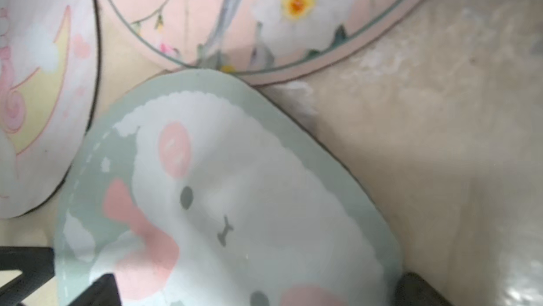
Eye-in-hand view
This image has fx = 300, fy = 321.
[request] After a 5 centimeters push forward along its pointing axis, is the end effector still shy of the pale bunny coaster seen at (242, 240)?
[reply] No.
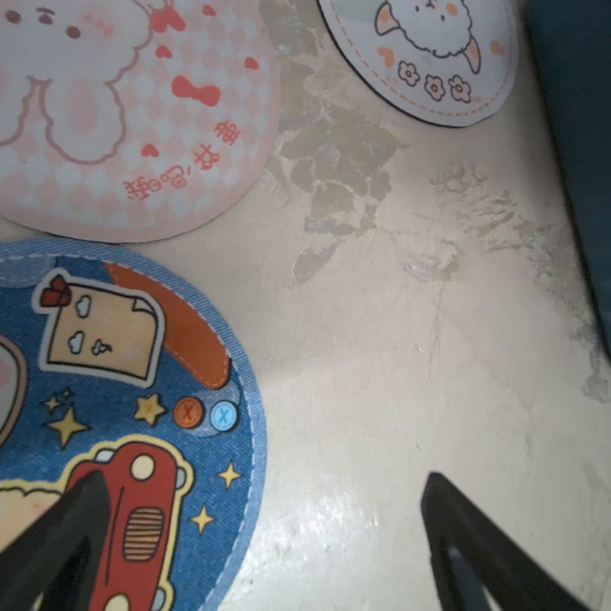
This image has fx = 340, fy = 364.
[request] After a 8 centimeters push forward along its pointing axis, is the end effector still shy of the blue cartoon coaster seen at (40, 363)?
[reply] No.
